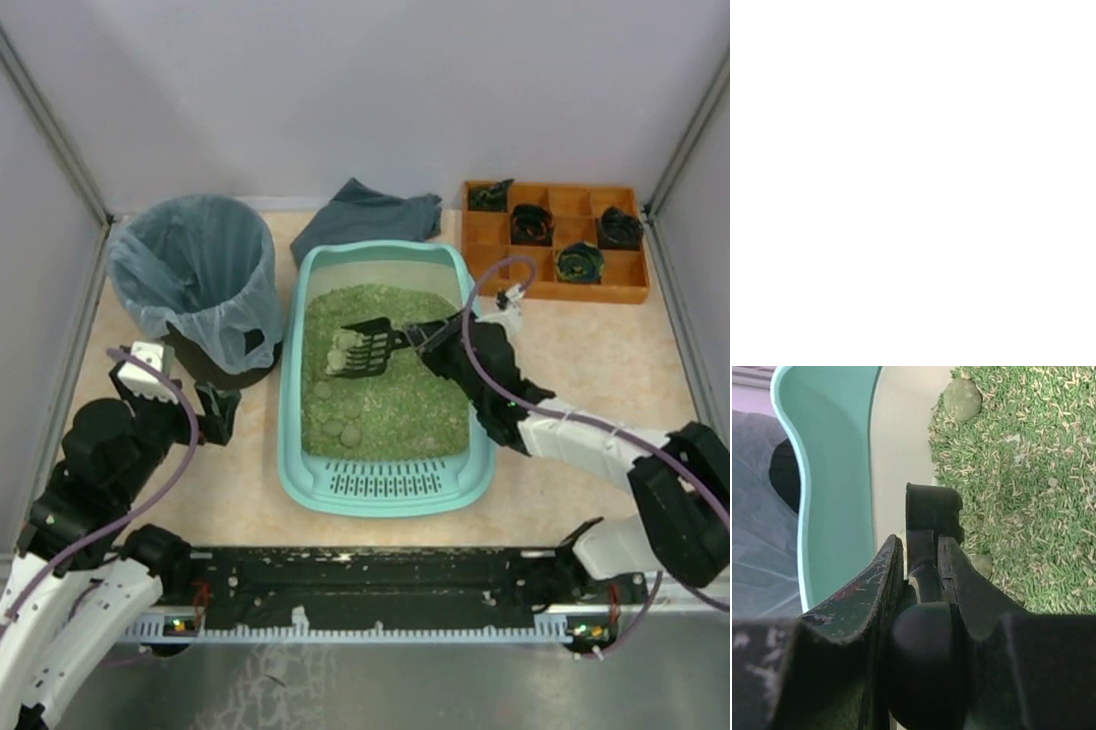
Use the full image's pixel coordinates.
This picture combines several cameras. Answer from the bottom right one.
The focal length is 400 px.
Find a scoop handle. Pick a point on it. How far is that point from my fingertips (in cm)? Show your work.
Where the fingertips would meet: at (926, 543), depth ~ 14.9 cm
Scoop handle: at (933, 521), depth ~ 18.4 cm
Forward = object depth - fingertip depth = 18.4 - 14.9 = 3.5 cm
Right of the fingertips ~ 0.3 cm
Down from the fingertips ~ -0.5 cm
Straight-line distance = sqrt(forward**2 + right**2 + down**2) = sqrt(3.5**2 + 0.3**2 + (-0.5)**2) = 3.5 cm
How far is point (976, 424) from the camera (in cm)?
34.1
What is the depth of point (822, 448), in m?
0.313
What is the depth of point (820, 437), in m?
0.313
